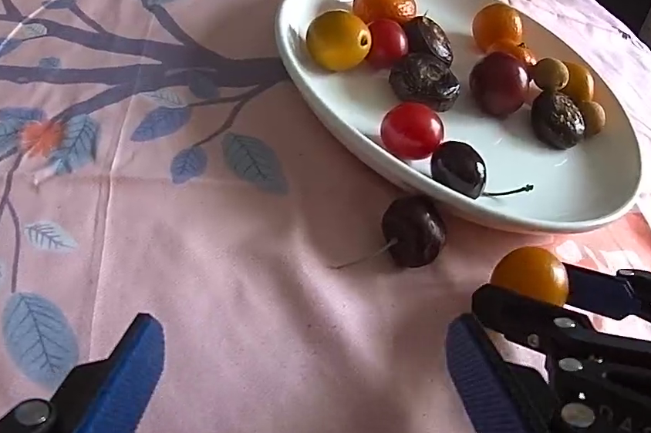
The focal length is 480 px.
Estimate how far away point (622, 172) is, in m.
0.25
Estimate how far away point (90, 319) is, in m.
0.16
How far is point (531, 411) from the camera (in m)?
0.07
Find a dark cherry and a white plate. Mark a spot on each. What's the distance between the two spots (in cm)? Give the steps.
Dark cherry: at (459, 166), depth ≈ 21.1 cm
White plate: at (588, 183), depth ≈ 26.0 cm
Difference across the image ≈ 10.7 cm
Depth difference = 26.0 - 21.1 = 4.9 cm
Total distance = √(difference across the image² + depth difference²) = √(10.7² + 4.9²) = 11.8 cm
